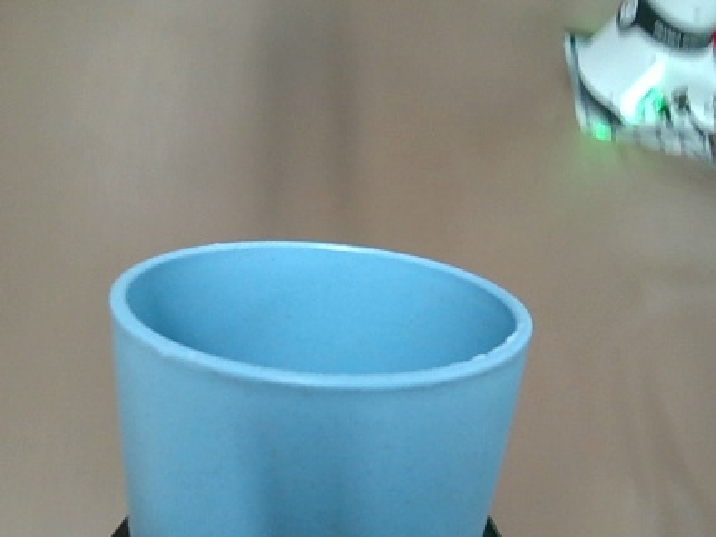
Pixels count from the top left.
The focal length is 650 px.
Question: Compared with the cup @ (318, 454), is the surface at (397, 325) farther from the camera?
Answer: Yes.

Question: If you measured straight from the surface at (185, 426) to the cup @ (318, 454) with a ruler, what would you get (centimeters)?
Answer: 2.0 cm or so.

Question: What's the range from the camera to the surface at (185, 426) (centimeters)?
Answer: The depth is 9.2 cm.

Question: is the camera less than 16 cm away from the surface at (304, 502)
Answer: Yes.

